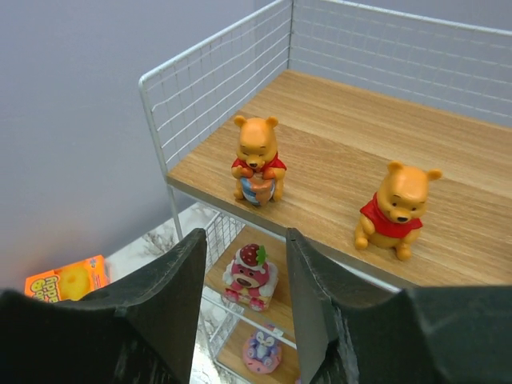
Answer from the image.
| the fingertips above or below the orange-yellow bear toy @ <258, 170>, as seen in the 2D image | below |
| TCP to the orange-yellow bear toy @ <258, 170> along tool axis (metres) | 0.04 |
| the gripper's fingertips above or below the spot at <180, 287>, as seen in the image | above |
